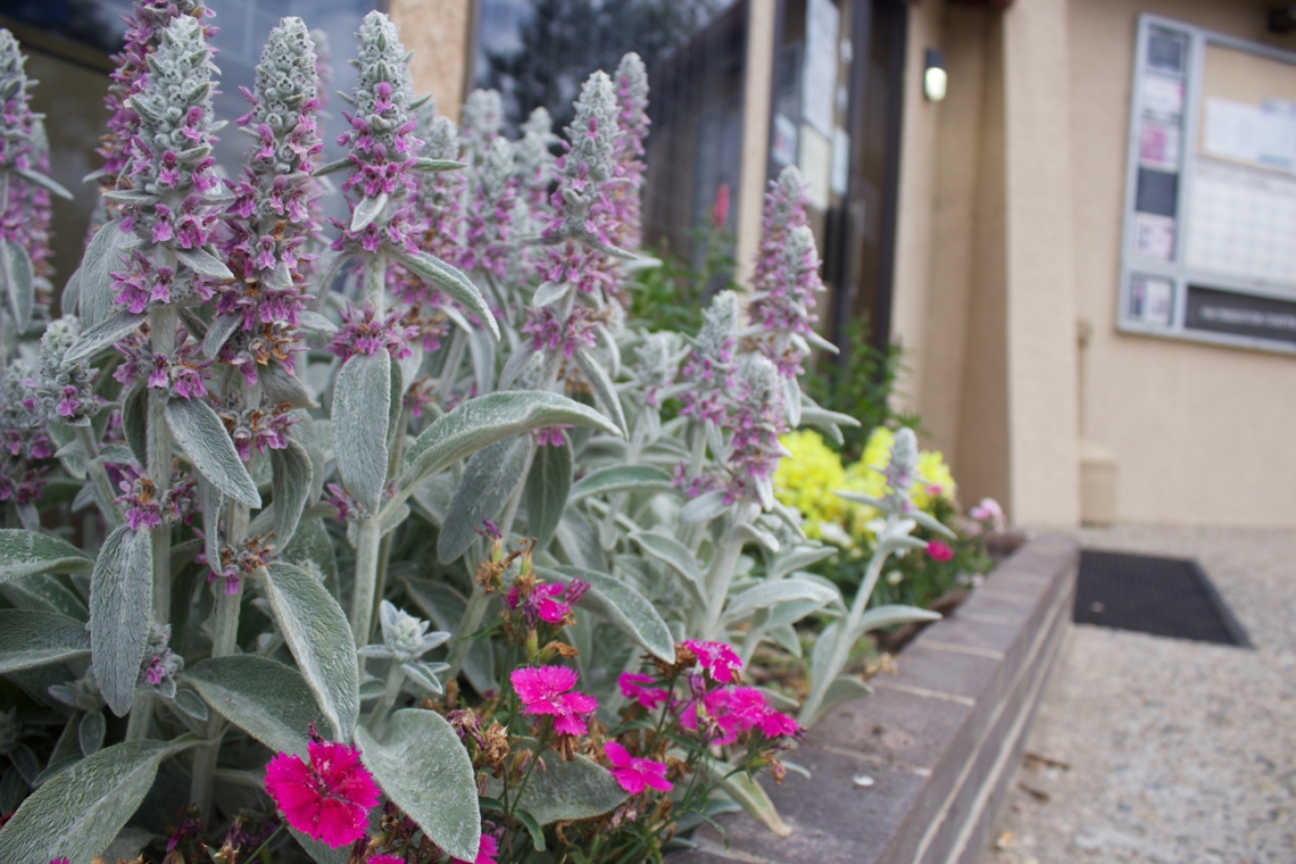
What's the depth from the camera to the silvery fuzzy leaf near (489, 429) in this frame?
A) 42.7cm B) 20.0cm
A
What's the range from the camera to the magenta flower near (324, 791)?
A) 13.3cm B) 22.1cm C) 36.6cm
C
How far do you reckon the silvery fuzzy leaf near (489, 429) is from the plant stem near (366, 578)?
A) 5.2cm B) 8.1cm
B
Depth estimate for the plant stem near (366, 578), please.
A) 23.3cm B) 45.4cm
B
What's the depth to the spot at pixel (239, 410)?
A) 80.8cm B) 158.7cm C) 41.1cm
C
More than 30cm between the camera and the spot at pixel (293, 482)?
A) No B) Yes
B
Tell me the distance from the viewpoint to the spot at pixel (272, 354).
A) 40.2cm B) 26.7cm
A
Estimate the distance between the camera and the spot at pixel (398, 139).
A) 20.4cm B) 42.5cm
B
